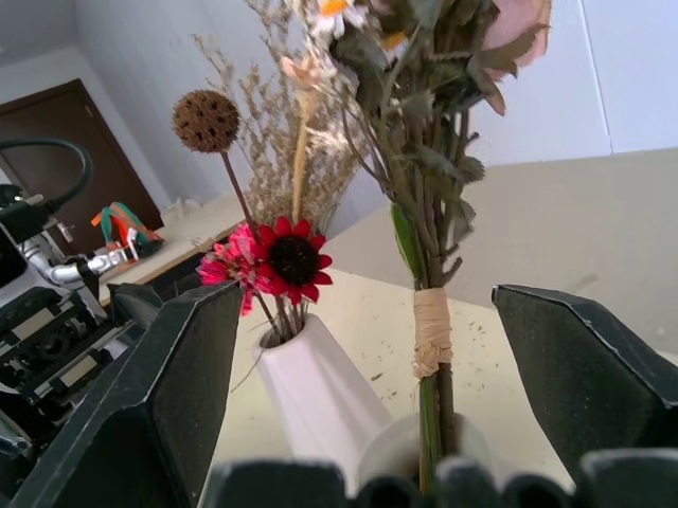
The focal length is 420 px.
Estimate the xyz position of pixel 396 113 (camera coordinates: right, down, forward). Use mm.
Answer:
(16, -38, 113)

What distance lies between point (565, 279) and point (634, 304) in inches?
2.80

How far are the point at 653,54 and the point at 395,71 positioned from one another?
2.017 ft

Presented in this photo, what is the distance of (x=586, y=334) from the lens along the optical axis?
7.1 centimetres

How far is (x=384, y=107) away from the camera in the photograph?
0.114 m

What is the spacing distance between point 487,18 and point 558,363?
0.091 metres

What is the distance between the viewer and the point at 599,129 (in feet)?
2.083

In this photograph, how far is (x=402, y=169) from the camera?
115 millimetres

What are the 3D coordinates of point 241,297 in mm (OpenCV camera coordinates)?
(-24, 11, 105)

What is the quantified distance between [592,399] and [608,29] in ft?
2.207

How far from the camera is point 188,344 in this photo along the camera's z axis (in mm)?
68

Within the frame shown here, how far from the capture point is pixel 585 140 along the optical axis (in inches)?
25.97

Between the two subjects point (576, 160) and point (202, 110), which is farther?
point (576, 160)

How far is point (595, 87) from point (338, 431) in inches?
25.06

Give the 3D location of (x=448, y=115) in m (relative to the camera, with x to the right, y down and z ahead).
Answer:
(0.031, -0.038, 0.115)

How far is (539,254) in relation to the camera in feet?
1.539

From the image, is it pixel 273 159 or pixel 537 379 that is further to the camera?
pixel 273 159

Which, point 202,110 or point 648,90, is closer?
point 202,110

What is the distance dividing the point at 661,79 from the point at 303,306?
59.8 centimetres

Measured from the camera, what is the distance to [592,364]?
0.069m

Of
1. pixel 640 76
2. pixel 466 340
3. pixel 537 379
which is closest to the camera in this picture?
pixel 537 379

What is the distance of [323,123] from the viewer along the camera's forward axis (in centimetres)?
21.0

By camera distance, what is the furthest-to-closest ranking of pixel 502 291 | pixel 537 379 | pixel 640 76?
pixel 640 76 → pixel 502 291 → pixel 537 379
